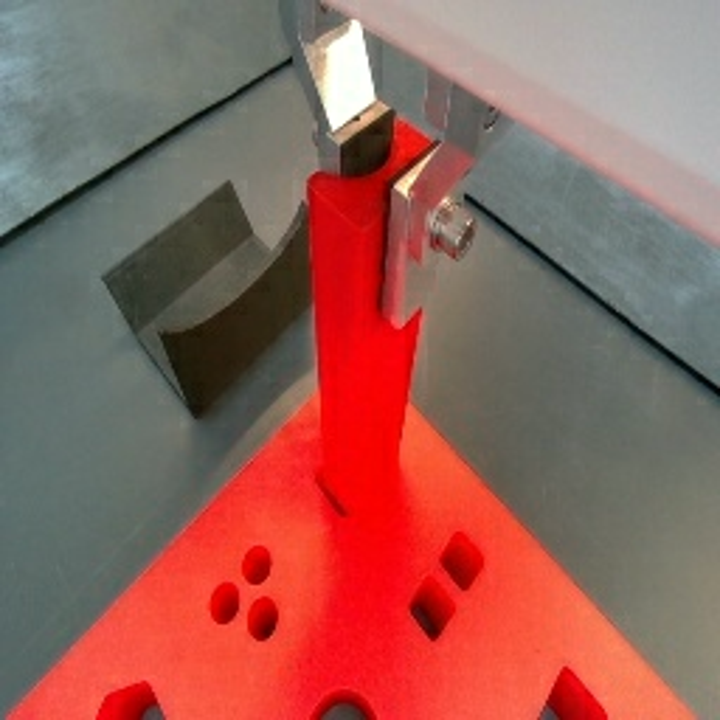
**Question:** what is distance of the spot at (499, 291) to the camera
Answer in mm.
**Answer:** 373 mm

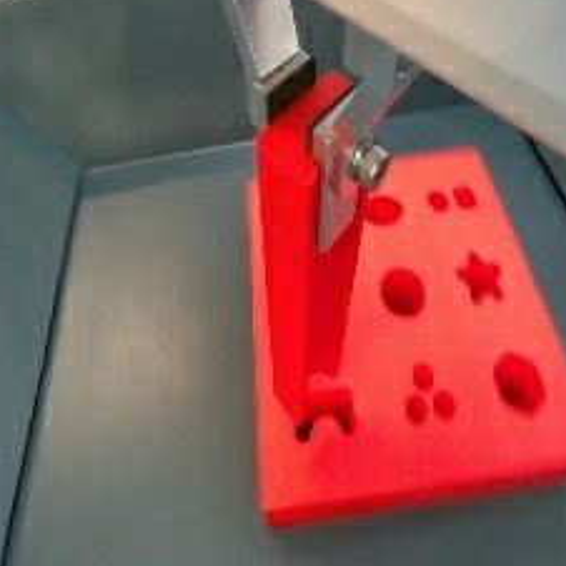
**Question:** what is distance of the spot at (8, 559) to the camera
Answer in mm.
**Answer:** 288 mm

